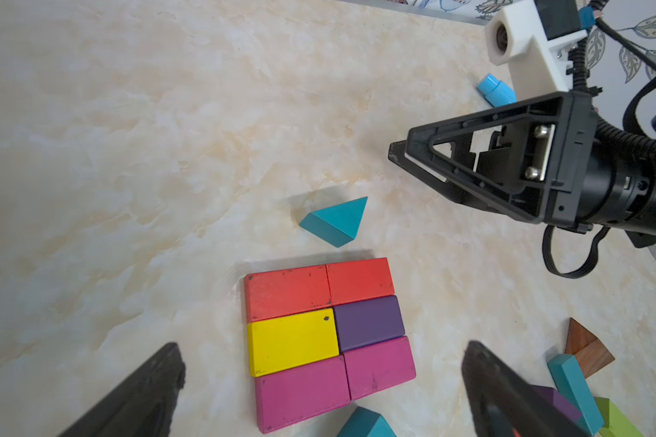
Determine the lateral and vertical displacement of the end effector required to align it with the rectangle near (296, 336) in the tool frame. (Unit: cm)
left by 1.9 / down by 7.9

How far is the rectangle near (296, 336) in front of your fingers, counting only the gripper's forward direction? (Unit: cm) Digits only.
7.2

